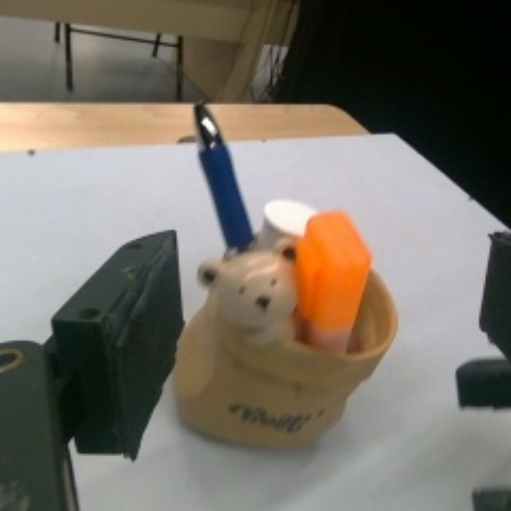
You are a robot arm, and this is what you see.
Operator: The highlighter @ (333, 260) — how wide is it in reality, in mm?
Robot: About 22 millimetres.
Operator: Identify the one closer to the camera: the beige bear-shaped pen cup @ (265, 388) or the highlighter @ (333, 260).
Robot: The highlighter.
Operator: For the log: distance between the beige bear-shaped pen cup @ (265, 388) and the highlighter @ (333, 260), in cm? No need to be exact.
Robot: About 6 centimetres.
